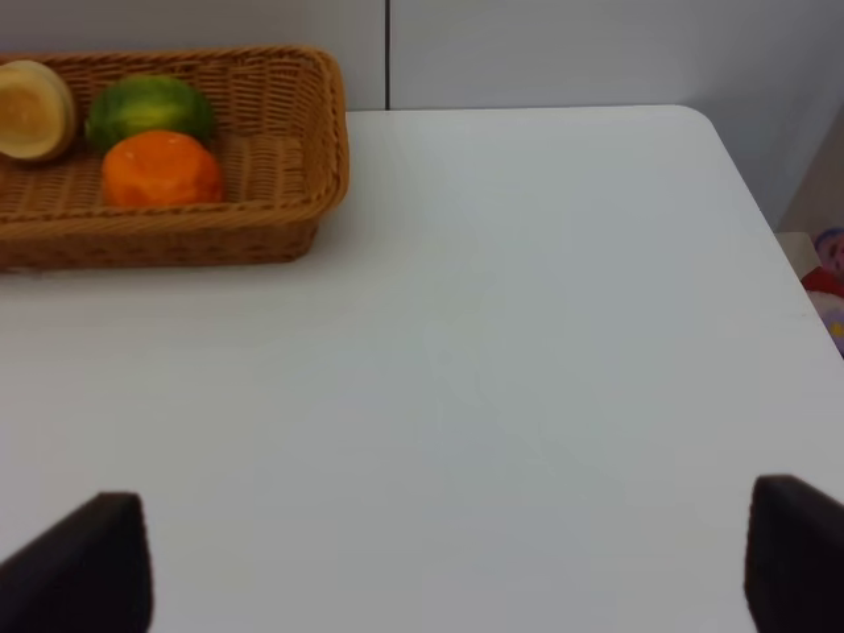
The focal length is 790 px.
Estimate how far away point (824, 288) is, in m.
0.805
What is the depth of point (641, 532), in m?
0.409
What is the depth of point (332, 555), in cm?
39.7
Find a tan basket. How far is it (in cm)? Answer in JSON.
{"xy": [280, 145], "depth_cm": 61.9}
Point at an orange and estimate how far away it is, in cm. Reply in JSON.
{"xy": [156, 168], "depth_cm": 50.2}
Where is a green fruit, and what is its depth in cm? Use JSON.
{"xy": [145, 102], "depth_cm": 54.4}
